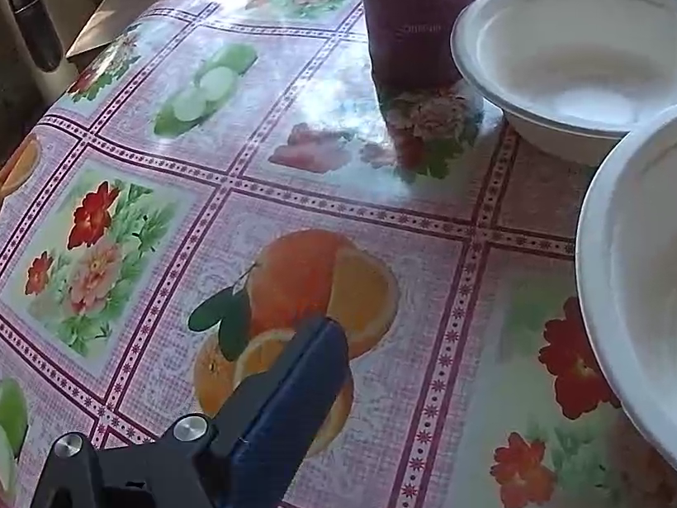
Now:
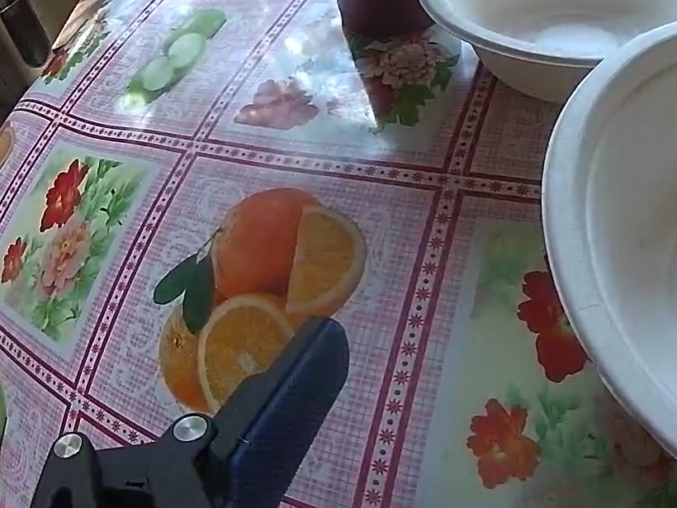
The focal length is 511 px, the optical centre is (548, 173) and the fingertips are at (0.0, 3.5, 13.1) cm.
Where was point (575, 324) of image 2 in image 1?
[600, 356]
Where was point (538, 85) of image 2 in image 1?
[561, 147]
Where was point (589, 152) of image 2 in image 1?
[616, 210]
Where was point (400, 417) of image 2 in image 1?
[429, 447]
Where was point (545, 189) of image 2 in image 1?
[579, 240]
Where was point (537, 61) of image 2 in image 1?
[566, 131]
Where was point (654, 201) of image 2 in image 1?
[665, 260]
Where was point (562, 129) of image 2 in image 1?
[594, 190]
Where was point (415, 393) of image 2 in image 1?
[444, 425]
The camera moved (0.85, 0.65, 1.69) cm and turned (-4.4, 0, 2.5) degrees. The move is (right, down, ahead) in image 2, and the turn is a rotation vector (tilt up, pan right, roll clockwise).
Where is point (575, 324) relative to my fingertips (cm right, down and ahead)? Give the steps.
In image 1: (600, 356)
Lens distortion: too large to triangulate
Estimated depth ≈ 9.3 cm
Right of the camera = (x - centre x) × depth / focal length = (575 - 548) × 9.3 / 511 = 0.5 cm
Down from the camera = (y - centre y) × depth / focal length = (324 - 173) × 9.3 / 511 = 2.7 cm
From the fingertips = (right, down, depth) - fingertips = (0.5, 2.7, 9.3) - (0.0, 3.5, 13.1) = (0.5, -0.8, -3.8) cm
Between the fingers? maybe
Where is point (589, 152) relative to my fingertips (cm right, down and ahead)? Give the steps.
In image 1: (616, 210)
Lens distortion: small
Corrected for the turn = (616, 210) rotated by (4.4, 0, -2.5) degrees = (617, 168)
Shift in x = 617 - 589 = 28 px
Pixels from centre = 617 - 548 = 69 px
Depth = (focal length × move right - pixels from centre × move ahead) / shift = (511 × 0.85 - 69 × 1.69) / 28 = (434.35 - 116.61) / 28 = 317.74 / 28 = 11.3 cm
Right of the camera = (x - centre x) × depth / focal length = (589 - 548) × 11.3 / 511 = 0.9 cm
Down from the camera = (y - centre y) × depth / focal length = (152 - 173) × 11.3 / 511 = -0.5 cm
From the fingertips = (right, down, depth) - fingertips = (0.9, -0.5, 11.3) - (0.0, 3.5, 13.1) = (0.9, -4.0, -1.8) cm
Between the fingers? no
